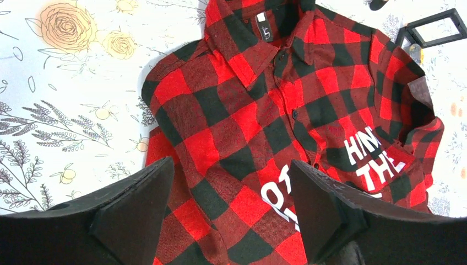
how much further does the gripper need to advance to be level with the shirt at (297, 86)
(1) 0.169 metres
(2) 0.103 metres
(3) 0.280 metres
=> (1)
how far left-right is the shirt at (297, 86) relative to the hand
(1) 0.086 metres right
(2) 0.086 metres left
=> (1)
